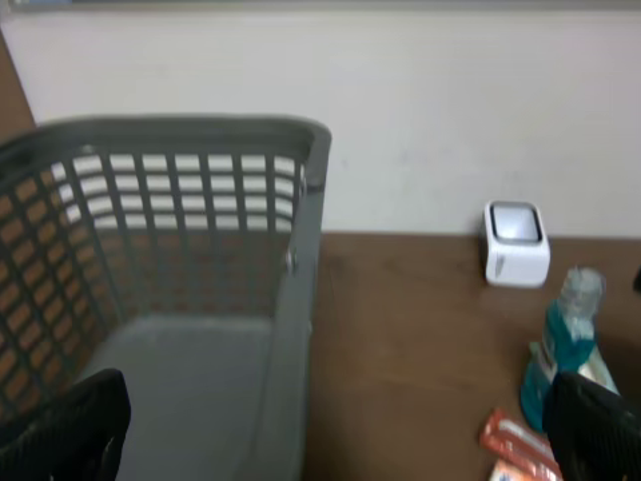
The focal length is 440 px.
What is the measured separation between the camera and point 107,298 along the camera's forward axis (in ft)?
1.639

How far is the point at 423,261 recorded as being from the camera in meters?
0.692

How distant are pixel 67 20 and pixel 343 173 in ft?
1.502

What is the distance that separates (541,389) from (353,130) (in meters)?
0.441

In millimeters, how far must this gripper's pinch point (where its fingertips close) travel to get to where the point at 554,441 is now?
48

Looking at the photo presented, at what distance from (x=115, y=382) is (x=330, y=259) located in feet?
1.993

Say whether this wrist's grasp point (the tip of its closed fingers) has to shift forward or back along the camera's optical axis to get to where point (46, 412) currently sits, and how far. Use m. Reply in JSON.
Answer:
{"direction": "back", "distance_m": 0.020}

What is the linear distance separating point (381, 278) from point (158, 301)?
31.4 cm

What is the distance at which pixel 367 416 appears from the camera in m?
0.453

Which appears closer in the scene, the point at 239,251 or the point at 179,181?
the point at 179,181

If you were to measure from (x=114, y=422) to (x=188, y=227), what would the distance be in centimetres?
38.6

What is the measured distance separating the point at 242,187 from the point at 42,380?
26.1cm

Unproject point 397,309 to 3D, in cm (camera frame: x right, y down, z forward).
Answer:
(10.5, 9.4, 59.3)

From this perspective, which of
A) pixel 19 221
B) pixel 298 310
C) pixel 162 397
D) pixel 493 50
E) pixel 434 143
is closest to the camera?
pixel 298 310

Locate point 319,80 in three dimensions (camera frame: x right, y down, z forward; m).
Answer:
(-0.001, -0.235, 0.639)

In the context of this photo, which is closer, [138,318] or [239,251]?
[239,251]

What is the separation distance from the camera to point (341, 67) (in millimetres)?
627

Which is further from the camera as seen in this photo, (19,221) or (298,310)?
(19,221)

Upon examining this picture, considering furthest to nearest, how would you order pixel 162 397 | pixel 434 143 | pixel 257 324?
pixel 434 143 > pixel 257 324 > pixel 162 397

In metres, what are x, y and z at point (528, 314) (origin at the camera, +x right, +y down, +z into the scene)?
(0.282, 0.101, 0.579)

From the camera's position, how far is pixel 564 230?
29.03 inches

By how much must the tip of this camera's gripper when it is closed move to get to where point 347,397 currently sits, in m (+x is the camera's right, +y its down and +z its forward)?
(0.029, 0.138, 0.378)

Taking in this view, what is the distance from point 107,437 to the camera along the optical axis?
0.295 feet

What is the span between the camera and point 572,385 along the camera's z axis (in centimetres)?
8.2

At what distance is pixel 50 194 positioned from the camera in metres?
0.403

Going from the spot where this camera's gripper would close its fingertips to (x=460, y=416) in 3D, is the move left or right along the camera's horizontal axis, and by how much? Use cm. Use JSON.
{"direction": "right", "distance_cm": 14.5}

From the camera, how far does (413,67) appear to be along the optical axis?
619mm
